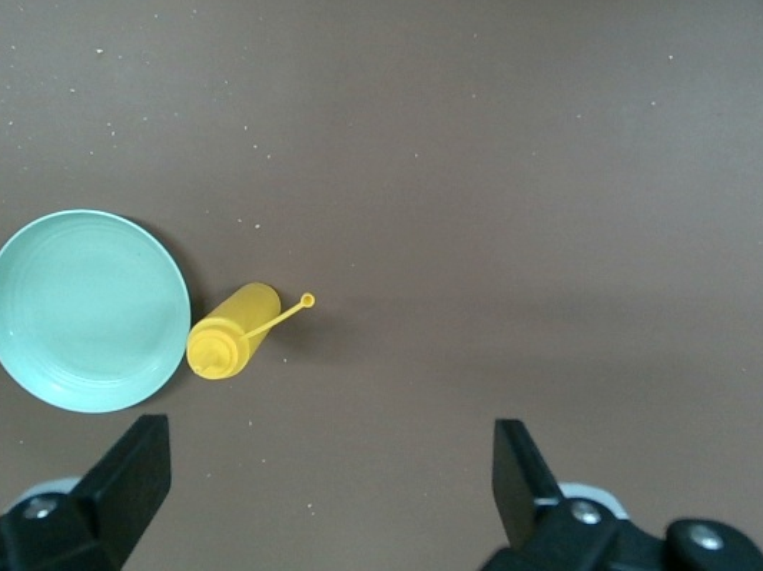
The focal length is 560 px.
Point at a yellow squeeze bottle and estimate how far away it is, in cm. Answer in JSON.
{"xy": [228, 335], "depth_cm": 40.2}
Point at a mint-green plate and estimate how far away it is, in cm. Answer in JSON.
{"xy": [88, 306], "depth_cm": 54.6}
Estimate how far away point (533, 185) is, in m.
0.54
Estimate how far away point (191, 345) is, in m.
0.41
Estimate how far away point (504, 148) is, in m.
0.53
